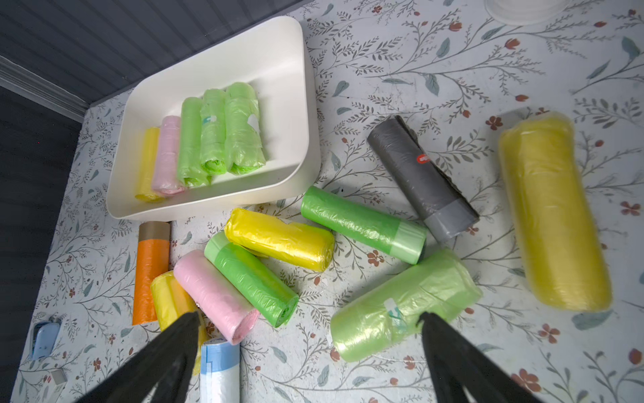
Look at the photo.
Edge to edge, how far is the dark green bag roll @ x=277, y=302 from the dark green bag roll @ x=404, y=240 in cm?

7.9 cm.

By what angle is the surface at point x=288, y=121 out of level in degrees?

1 deg.

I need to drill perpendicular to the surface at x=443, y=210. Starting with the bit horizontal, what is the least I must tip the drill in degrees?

82 deg.

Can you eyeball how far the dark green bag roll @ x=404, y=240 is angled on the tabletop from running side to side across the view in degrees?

23 deg.

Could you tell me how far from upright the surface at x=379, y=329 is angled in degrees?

88 deg.

